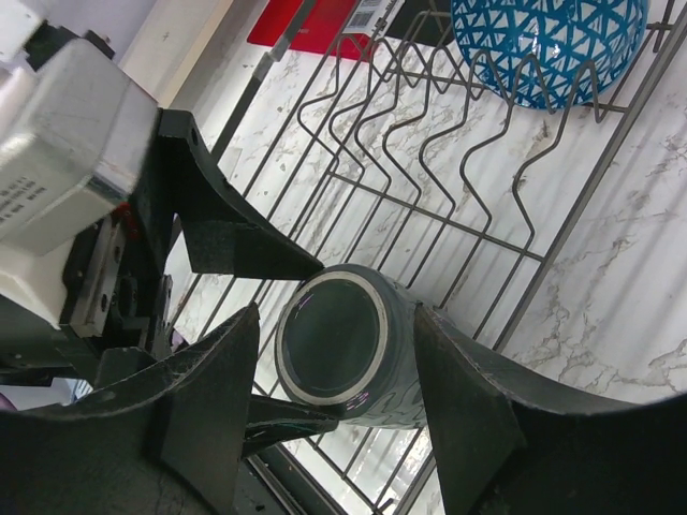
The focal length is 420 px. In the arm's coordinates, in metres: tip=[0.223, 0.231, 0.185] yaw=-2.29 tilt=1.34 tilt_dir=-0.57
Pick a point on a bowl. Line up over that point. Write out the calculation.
Bowl: pixel (566, 32)
Where the gripper would land: (408, 348)
Offset right in the image ≈ 0.105 m
Offset up in the image ≈ 0.211 m
Image right, in the arm's axes = (cos(yaw), sin(yaw)) = (cos(-2.29), sin(-2.29)) = (-0.659, -0.752)
Image up, in the arm's axes = (-sin(yaw), cos(yaw)) = (0.752, -0.659)
Move = offset right × image right + offset up × image up = 0.105 × (-0.659, -0.752) + 0.211 × (0.752, -0.659) = (0.089, -0.218) m
Target = tip + move = (0.223, 0.231) + (0.089, -0.218) = (0.312, 0.013) m
Distance to move = √(0.089² + (-0.218)²) = 0.235 m
Lined up already (within 0.02 m)? 0.235 ≥ 0.02, so no
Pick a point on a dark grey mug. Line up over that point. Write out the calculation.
Dark grey mug: pixel (345, 353)
Where the gripper would land: (408, 348)
Offset right in the image ≈ -0.033 m
Offset up in the image ≈ 0.000 m
Image right, in the arm's axes = (cos(yaw), sin(yaw)) = (cos(-2.29), sin(-2.29)) = (-0.659, -0.752)
Image up, in the arm's axes = (-sin(yaw), cos(yaw)) = (0.752, -0.659)
Move = offset right × image right + offset up × image up = -0.033 × (-0.659, -0.752) + 0.000 × (0.752, -0.659) = (0.022, 0.025) m
Target = tip + move = (0.223, 0.231) + (0.022, 0.025) = (0.245, 0.256) m
Distance to move = √(0.022² + 0.025²) = 0.033 m
Lined up already (within 0.02 m)? 0.033 ≥ 0.02, so no
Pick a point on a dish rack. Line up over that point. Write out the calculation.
Dish rack: pixel (368, 176)
Where the gripper would land: (408, 348)
Offset right in the image ≈ -0.071 m
Offset up in the image ≈ 0.185 m
Image right, in the arm's axes = (cos(yaw), sin(yaw)) = (cos(-2.29), sin(-2.29)) = (-0.659, -0.752)
Image up, in the arm's axes = (-sin(yaw), cos(yaw)) = (0.752, -0.659)
Move = offset right × image right + offset up × image up = -0.071 × (-0.659, -0.752) + 0.185 × (0.752, -0.659) = (0.186, -0.069) m
Target = tip + move = (0.223, 0.231) + (0.186, -0.069) = (0.409, 0.162) m
Distance to move = √(0.186² + (-0.069)²) = 0.198 m
Lined up already (within 0.02 m)? 0.198 ≥ 0.02, so no
